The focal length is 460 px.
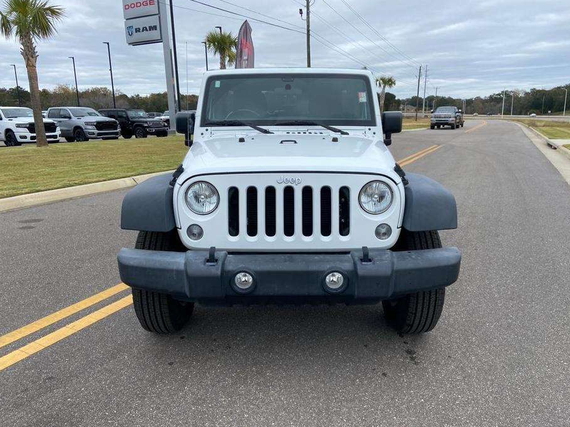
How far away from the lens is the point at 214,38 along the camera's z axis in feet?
103

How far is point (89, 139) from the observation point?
976 inches

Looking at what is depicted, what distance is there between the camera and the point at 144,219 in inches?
106

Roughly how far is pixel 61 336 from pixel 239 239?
1.57m

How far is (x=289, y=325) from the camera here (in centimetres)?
333

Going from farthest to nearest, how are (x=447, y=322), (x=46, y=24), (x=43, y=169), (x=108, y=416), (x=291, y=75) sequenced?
(x=46, y=24) → (x=43, y=169) → (x=291, y=75) → (x=447, y=322) → (x=108, y=416)

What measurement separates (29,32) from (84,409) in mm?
17865

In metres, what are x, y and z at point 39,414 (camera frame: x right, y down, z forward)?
(-1.27, 1.04, 2.35)

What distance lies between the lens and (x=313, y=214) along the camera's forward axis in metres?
2.57

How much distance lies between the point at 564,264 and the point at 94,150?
1506cm

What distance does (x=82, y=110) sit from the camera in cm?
2348

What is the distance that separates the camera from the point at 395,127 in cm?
405

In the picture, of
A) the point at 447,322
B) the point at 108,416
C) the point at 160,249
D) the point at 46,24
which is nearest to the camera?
the point at 108,416

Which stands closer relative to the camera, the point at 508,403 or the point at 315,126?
the point at 508,403

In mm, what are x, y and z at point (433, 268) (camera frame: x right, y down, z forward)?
(806, 299, 2478)

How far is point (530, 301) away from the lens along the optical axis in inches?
147

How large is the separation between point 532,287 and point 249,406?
2.87m

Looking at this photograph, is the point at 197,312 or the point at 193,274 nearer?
the point at 193,274

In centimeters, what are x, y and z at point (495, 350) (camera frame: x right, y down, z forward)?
(137, 89, 298)

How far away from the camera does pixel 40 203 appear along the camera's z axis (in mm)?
7726

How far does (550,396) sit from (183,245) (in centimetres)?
227

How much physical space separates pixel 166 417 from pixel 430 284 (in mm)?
1560

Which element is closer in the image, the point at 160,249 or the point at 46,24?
the point at 160,249
